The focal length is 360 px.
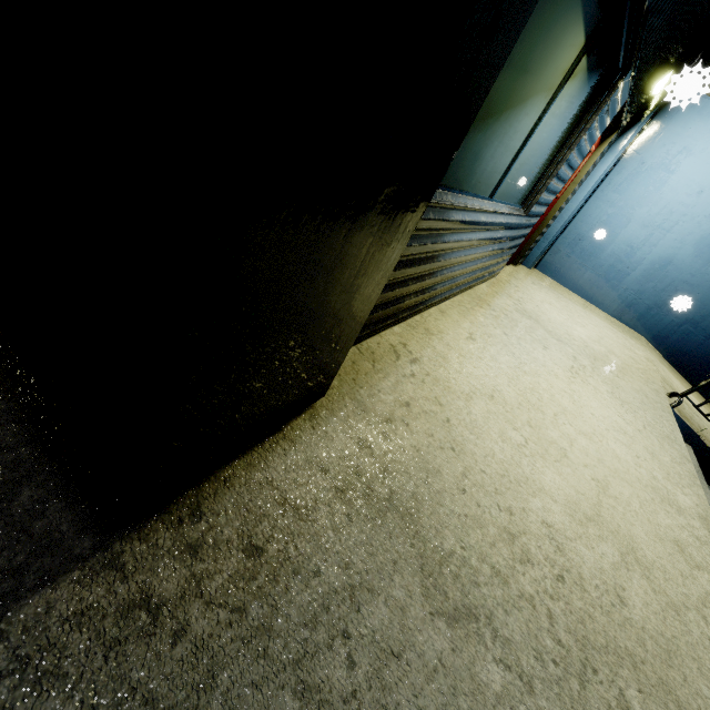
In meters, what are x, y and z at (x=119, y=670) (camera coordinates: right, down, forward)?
(-0.57, 0.76, 0.86)

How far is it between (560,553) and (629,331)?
6.92 metres

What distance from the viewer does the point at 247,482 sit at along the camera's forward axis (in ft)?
4.44

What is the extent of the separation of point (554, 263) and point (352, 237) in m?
8.00

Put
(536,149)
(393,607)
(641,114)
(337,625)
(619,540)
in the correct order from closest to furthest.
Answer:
(337,625)
(393,607)
(619,540)
(536,149)
(641,114)

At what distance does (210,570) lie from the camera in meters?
1.09

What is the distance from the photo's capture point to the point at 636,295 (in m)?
7.00

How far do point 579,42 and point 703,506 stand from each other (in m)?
3.48

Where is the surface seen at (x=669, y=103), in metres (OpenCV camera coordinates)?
(5.33, -4.26, 6.02)

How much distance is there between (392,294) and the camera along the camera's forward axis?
2.30 m

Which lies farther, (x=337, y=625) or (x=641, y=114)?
(x=641, y=114)

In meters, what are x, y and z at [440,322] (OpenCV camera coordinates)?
(0.80, -0.31, 3.32)

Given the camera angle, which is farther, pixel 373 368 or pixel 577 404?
pixel 577 404

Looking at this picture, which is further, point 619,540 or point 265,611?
point 619,540

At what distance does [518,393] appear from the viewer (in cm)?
288

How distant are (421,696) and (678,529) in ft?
7.66

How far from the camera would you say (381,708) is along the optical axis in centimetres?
101

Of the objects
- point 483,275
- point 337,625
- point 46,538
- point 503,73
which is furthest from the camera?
point 483,275

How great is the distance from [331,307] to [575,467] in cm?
217

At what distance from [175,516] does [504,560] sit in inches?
54.0

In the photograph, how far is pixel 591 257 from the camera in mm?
7207

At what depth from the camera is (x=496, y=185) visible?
9.64ft

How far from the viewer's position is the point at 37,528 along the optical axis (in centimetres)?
99
